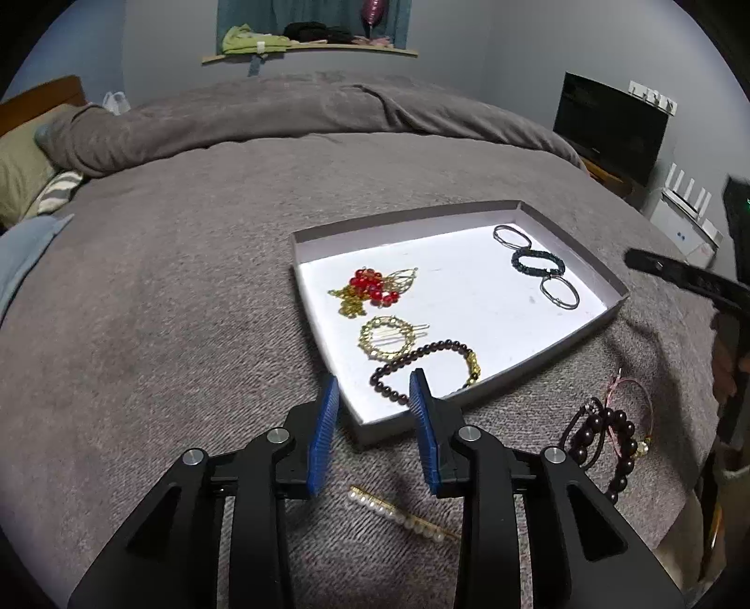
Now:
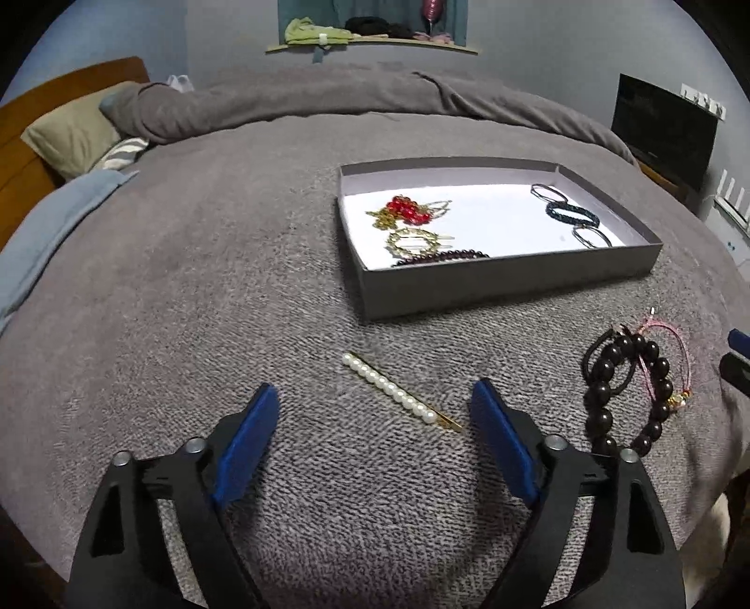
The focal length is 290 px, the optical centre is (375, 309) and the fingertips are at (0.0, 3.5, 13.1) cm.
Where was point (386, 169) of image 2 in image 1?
[343, 231]
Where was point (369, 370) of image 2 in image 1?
[377, 504]
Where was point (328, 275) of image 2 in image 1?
[305, 386]
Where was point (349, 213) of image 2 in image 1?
[313, 300]
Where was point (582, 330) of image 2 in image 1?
[558, 414]
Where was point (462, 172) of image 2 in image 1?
[422, 223]
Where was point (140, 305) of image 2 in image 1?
[108, 424]
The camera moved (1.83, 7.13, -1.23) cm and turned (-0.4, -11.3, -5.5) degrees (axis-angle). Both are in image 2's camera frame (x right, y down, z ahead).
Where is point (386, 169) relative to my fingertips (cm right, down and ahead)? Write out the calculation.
In image 1: (343, 231)
Lens distortion: too large to triangulate
Estimated depth ~ 28.0 cm
Right of the camera ~ 1.2 cm
Down from the camera ~ -14.8 cm
Offset = (right, down, depth) - fingertips = (1.2, -14.8, 28.0) - (0.0, 3.5, 13.1) = (1.2, -18.3, 14.9) cm
Would closing now pinch that exact spot? no
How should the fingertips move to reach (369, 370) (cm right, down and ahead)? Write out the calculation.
In image 1: (377, 504)
Lens distortion: too large to triangulate
Estimated depth ~ 13.7 cm
Right of the camera = (x - centre x) * depth / focal length = (369 - 375) * 13.7 / 290 = -0.3 cm
Down from the camera = (y - centre y) * depth / focal length = (370 - 309) * 13.7 / 290 = 2.9 cm
Offset = (right, down, depth) - fingertips = (-0.3, 2.9, 13.7) - (0.0, 3.5, 13.1) = (-0.3, -0.6, 0.6) cm
Would closing now pinch that exact spot? maybe
